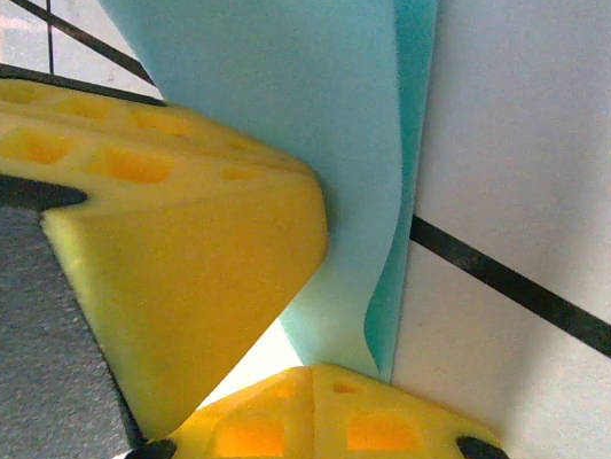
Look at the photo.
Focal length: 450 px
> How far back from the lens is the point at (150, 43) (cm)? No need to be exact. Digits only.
8
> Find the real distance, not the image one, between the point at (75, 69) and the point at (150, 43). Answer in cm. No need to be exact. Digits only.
8
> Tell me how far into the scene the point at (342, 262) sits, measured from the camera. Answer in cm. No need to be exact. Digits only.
8
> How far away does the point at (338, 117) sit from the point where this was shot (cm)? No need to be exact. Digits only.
7
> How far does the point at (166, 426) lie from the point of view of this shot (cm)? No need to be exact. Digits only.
6
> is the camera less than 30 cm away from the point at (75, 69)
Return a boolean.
True
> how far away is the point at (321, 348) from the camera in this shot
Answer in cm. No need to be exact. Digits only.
9
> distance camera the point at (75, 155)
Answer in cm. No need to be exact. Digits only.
6
